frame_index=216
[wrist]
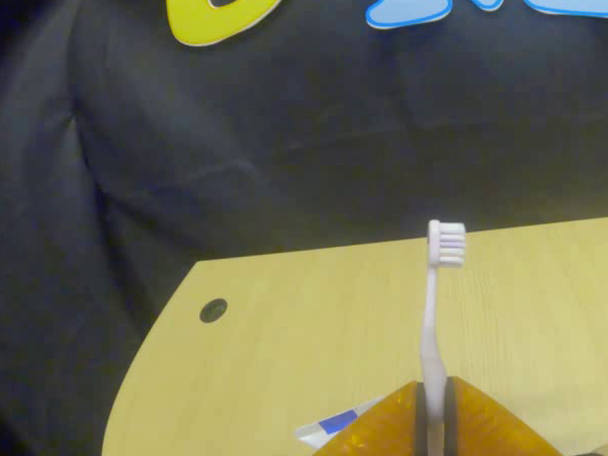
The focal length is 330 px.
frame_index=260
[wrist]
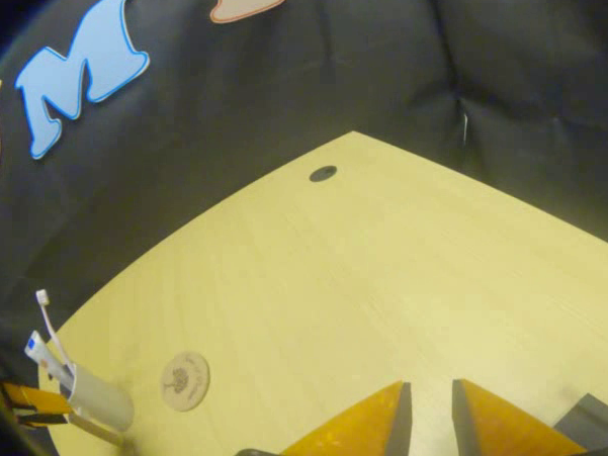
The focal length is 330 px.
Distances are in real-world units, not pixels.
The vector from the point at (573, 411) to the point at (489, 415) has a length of fifteen centimetres.
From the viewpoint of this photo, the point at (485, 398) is ten centimetres away.
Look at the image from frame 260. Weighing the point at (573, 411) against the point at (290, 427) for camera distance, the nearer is the point at (573, 411).
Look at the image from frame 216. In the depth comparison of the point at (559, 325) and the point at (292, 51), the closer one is the point at (559, 325).
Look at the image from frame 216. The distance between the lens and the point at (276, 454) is twenty-eight centimetres.
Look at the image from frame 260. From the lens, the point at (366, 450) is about eight centimetres away.
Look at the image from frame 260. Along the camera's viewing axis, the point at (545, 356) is twenty centimetres out.
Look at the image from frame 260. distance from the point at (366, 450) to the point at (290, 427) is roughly twenty-two centimetres
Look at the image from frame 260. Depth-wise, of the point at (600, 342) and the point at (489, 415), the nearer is the point at (489, 415).
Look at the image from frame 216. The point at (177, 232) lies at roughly seventy-seven centimetres from the camera.
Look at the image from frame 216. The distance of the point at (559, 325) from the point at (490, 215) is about twenty-five centimetres.
